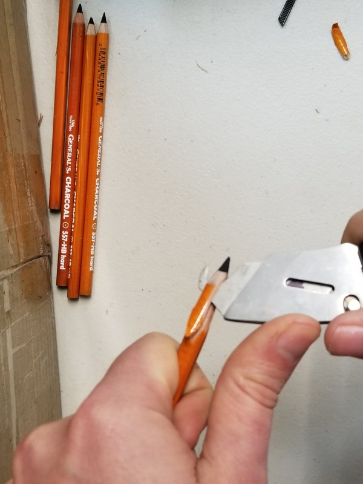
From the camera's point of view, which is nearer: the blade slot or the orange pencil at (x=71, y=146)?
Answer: The blade slot
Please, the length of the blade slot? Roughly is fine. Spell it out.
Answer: Two centimetres
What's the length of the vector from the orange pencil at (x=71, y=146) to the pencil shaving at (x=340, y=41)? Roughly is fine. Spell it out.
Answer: Eighteen centimetres
